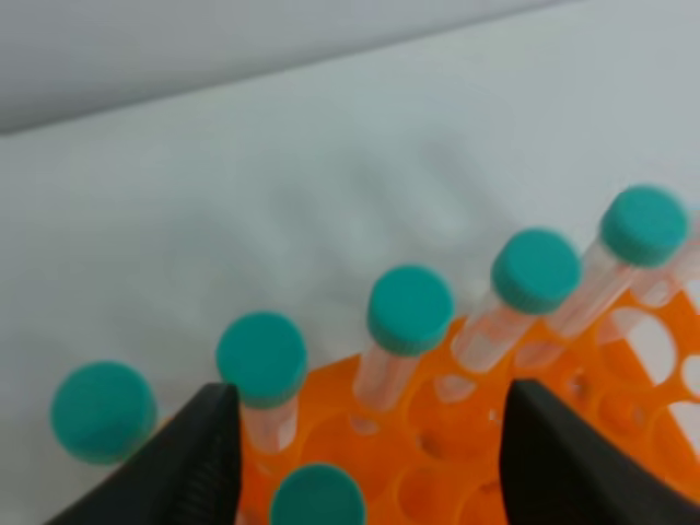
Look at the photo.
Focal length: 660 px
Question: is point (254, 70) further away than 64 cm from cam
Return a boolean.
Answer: False

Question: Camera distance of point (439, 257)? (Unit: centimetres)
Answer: 29.8 cm

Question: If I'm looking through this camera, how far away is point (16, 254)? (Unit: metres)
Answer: 0.279 m

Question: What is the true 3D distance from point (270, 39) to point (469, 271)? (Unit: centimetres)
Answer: 16.2 cm

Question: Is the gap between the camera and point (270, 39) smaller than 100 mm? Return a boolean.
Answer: False

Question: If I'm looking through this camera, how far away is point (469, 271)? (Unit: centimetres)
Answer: 29.7 cm

